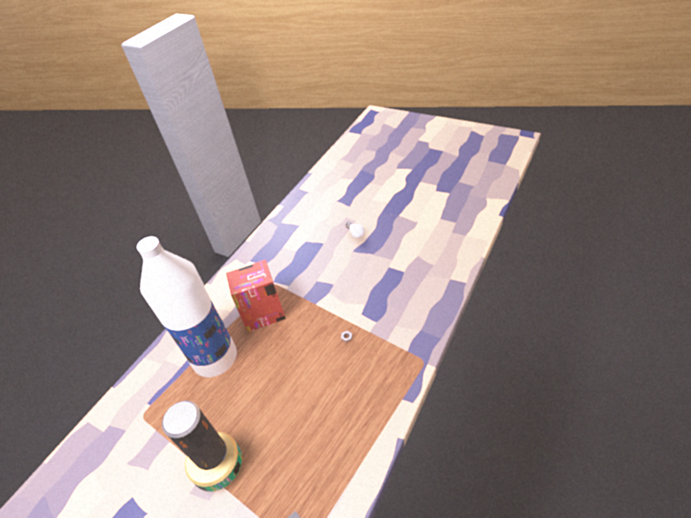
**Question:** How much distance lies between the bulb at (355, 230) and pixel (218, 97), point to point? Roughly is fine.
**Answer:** 1.18 meters.

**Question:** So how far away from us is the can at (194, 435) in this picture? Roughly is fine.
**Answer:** 0.63 meters.

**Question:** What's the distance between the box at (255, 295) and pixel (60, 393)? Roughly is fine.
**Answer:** 1.46 meters.

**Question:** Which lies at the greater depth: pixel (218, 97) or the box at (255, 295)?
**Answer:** Pixel (218, 97).

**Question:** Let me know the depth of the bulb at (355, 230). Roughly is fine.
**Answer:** 1.06 meters.

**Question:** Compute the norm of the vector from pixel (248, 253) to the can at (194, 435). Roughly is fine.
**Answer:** 0.52 meters.

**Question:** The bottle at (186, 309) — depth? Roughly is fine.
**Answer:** 0.73 meters.

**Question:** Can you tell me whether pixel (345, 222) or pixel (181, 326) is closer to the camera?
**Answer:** Pixel (181, 326).

